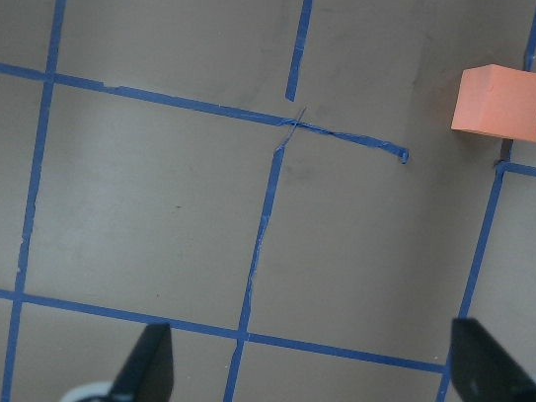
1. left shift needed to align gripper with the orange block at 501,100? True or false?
False.
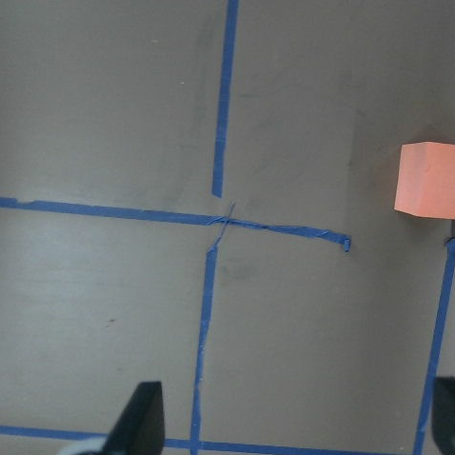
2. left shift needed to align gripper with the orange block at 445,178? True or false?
False.
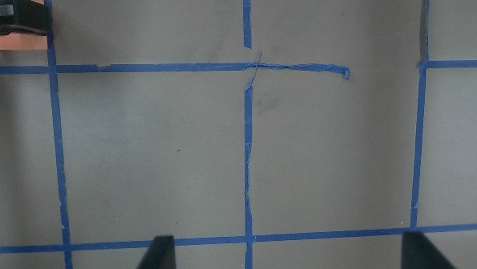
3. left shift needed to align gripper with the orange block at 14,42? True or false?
True.
